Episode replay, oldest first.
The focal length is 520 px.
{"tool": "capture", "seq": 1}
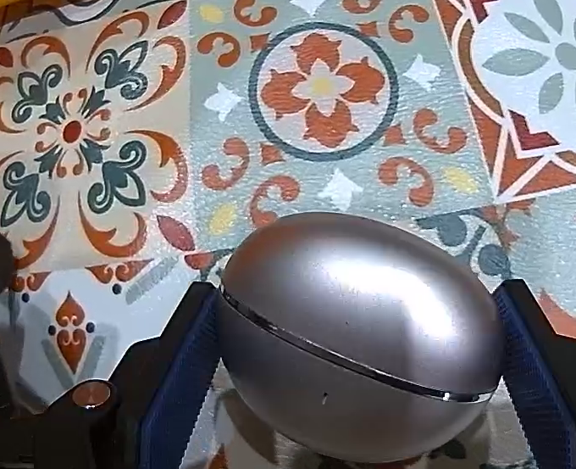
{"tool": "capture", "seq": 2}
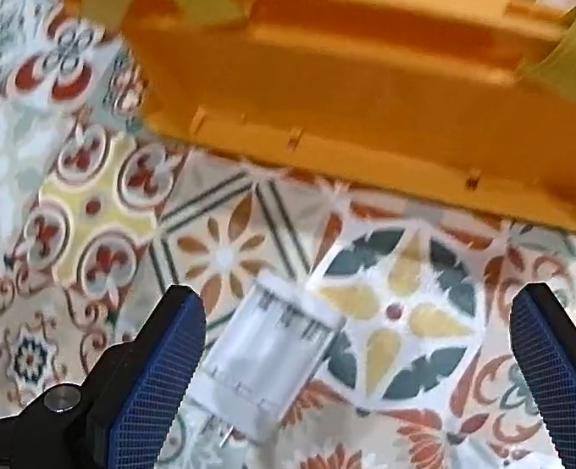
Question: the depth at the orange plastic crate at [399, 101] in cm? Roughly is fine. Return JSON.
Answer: {"estimate_cm": 20}

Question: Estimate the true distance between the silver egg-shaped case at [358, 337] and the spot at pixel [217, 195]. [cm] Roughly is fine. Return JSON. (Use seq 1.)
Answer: {"estimate_cm": 8}

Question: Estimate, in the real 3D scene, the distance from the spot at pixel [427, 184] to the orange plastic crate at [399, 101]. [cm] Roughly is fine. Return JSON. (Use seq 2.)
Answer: {"estimate_cm": 6}

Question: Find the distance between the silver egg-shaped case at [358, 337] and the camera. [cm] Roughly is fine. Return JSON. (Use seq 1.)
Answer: {"estimate_cm": 10}

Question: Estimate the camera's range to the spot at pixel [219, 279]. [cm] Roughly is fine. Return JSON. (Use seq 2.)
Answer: {"estimate_cm": 27}

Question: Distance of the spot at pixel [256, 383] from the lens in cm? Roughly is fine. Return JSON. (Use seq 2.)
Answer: {"estimate_cm": 25}

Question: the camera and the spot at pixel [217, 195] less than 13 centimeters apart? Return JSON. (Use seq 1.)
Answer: {"estimate": false}

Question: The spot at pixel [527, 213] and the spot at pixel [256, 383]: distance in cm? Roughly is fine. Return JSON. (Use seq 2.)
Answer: {"estimate_cm": 16}

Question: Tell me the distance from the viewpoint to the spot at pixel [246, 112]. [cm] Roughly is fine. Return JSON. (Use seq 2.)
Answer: {"estimate_cm": 27}

